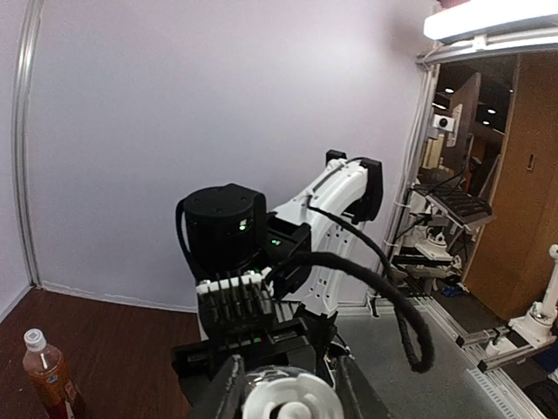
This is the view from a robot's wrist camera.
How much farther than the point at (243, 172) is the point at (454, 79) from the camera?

276.2 cm

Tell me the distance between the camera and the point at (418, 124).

67.7 cm

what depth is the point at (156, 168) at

62.0 cm

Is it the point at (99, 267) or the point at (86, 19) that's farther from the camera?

the point at (99, 267)

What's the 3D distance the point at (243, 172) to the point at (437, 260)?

105.7 cm

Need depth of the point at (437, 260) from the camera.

126.2 cm

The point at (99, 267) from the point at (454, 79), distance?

453.6 cm

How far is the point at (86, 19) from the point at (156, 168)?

42.0 cm

